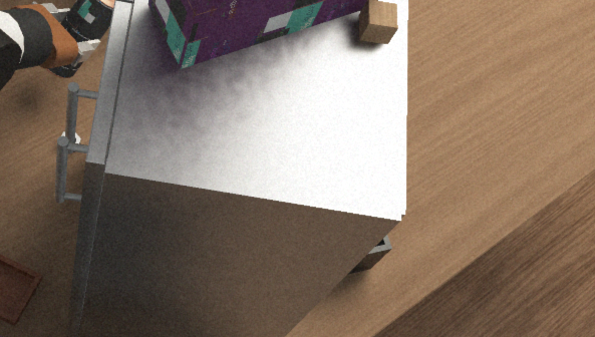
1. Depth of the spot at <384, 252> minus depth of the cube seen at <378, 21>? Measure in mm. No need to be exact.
485 mm.
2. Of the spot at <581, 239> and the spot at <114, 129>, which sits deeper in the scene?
The spot at <581, 239>.
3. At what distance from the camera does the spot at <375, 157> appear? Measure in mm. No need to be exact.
696 mm.
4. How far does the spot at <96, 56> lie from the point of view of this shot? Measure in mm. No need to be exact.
1300 mm.
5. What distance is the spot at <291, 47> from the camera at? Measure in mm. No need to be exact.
718 mm.
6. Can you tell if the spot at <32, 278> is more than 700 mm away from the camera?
Yes.
